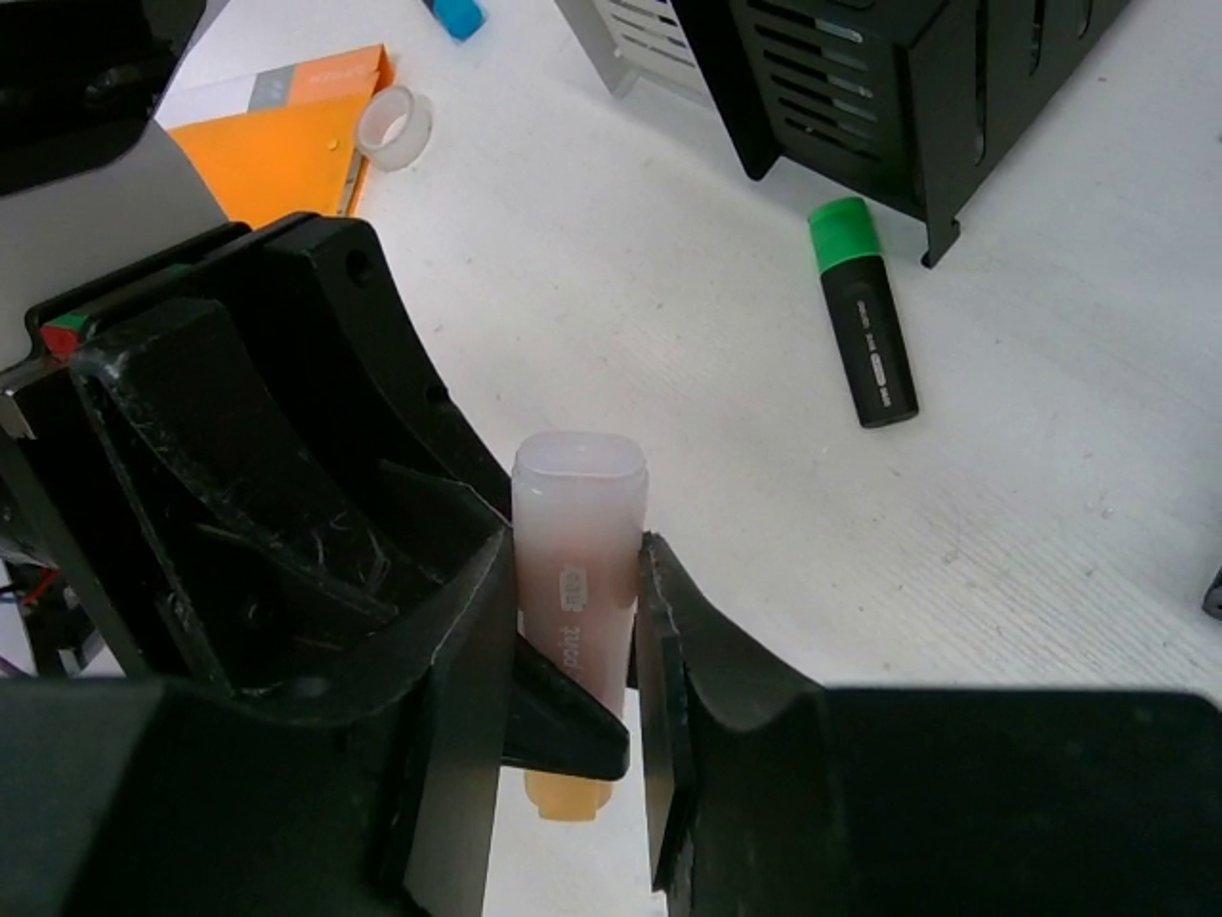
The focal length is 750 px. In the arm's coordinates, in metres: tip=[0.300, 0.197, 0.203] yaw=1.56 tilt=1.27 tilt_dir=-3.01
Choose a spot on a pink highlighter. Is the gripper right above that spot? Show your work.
Pink highlighter: pixel (579, 482)
Going straight down, the gripper lands at: (579, 553)
Error right in the image ≈ 0.012 m
Error up in the image ≈ 0.005 m
Image right, in the arm's axes = (cos(yaw), sin(yaw)) = (cos(1.56), sin(1.56)) = (0.011, 1.000)
Image up, in the arm's axes = (-sin(yaw), cos(yaw)) = (-1.000, 0.011)
Move = error right × image right + error up × image up = 0.012 × (0.011, 1.000) + 0.005 × (-1.000, 0.011) = (-0.005, 0.012) m
Goal = tip + move = (0.300, 0.197) + (-0.005, 0.012) = (0.295, 0.209) m
Distance to move = √((-0.005)² + 0.012²) = 0.013 m
Lined up (within 0.02 m)? 0.013 < 0.02, so yes
